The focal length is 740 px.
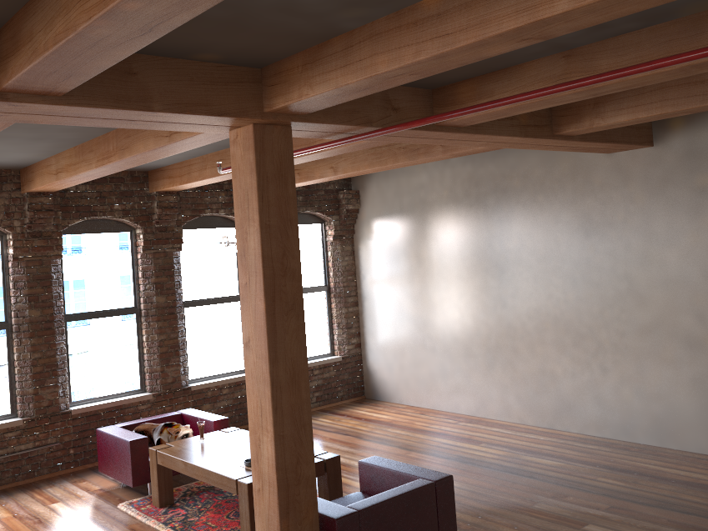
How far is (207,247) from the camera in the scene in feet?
32.3

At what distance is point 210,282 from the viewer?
32.4 feet

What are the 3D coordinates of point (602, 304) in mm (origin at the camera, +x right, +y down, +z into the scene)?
(2709, 427, 7996)

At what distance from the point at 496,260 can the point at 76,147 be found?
4.97 meters

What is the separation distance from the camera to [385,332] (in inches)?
425

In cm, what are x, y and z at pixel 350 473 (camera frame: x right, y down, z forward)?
(-3, 210, 758)

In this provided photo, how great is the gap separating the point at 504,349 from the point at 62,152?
5473mm

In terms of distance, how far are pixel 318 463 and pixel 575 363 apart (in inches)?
141

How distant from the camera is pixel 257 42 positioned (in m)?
3.86

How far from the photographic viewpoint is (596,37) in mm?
4178

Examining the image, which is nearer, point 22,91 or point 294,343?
point 22,91

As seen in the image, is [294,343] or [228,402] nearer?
[294,343]

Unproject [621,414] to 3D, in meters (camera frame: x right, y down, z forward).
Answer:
(2.87, 1.60, 7.92)

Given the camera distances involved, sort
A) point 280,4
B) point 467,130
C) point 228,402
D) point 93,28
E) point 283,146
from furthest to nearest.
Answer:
1. point 228,402
2. point 467,130
3. point 283,146
4. point 280,4
5. point 93,28

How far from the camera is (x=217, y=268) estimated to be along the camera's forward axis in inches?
391

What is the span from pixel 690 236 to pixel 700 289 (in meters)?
0.53

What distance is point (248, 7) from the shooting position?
10.8 feet

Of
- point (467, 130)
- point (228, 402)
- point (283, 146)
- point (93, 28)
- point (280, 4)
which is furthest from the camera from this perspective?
point (228, 402)

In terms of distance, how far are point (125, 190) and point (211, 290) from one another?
5.82 ft

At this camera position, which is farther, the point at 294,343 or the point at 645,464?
the point at 645,464

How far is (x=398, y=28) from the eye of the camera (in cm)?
347

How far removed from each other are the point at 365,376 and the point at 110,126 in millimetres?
7495

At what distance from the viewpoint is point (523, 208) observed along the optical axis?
28.6ft
